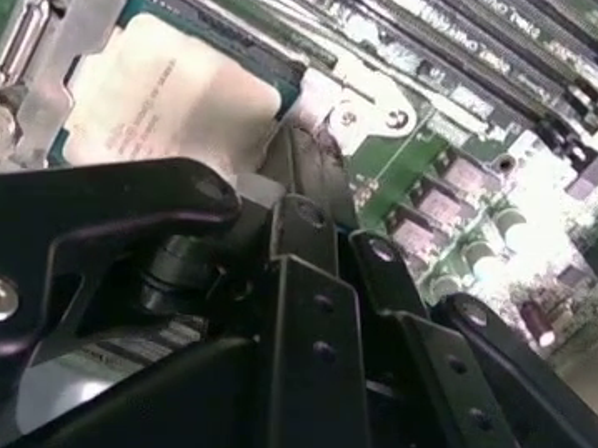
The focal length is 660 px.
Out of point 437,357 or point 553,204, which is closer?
point 437,357

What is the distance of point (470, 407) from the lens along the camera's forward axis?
0.087 metres

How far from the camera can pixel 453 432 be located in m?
0.082

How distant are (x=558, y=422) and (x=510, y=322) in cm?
10.5

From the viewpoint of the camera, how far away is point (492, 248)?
0.184 meters

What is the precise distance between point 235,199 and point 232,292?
16 mm

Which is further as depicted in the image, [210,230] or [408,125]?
[408,125]

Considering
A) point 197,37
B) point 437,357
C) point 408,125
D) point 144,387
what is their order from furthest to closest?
point 408,125 → point 197,37 → point 437,357 → point 144,387

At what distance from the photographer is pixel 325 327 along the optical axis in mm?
89

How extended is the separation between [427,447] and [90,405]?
4.2 centimetres

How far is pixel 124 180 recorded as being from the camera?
0.099 meters

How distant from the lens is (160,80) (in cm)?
14.8

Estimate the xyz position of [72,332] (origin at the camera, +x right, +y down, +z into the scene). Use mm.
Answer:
(-34, 16, 97)

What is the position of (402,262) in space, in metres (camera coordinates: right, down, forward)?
(0.020, 0.007, 0.129)

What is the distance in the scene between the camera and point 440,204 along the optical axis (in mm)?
172

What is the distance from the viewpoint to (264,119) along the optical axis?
0.511ft

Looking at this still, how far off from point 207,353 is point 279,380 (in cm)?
1.3

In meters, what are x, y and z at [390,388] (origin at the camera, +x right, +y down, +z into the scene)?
(0.013, 0.024, 0.097)

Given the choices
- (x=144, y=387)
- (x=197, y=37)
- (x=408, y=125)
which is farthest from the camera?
(x=408, y=125)

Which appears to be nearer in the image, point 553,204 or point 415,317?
point 415,317

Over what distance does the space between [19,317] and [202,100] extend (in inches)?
3.62

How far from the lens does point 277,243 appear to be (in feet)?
0.354
